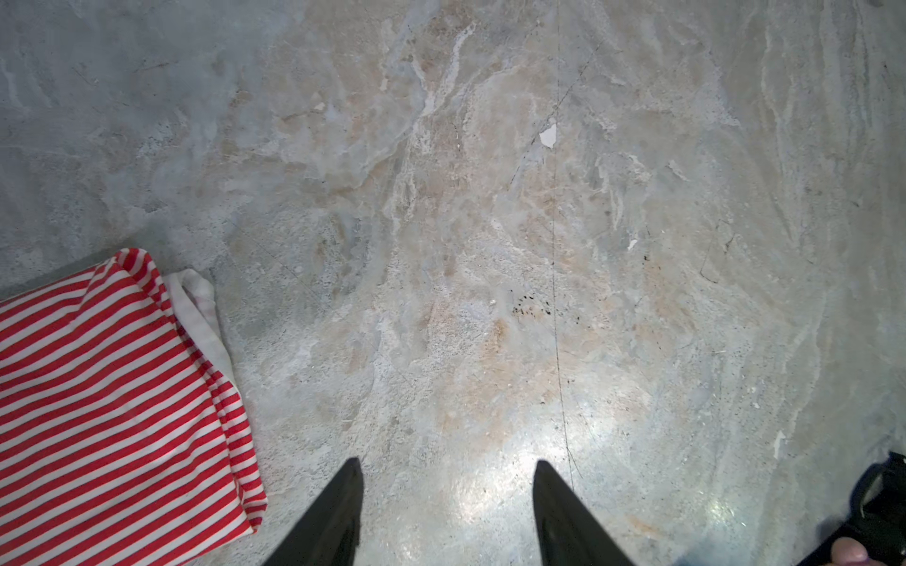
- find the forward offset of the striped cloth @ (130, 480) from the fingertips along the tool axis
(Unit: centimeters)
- Around 6.5 cm.
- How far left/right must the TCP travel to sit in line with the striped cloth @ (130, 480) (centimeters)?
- Left: 19.1 cm.
